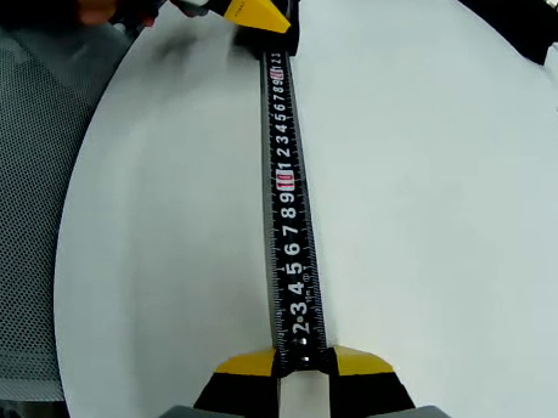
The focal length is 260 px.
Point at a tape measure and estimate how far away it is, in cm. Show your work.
Position in the image: (293, 275)
Opposite edges: (265, 214), (309, 209)
Size in pixels = √((309 - 265)² + (214 - 209)²) = 44 px
True size ≈ 2.3 cm
Depth = focal length × true size / size in pixels = 260 × 2.3 / 44 = 13.6 cm
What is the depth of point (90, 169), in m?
0.168
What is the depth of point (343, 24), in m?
0.214
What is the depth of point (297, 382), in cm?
11.9
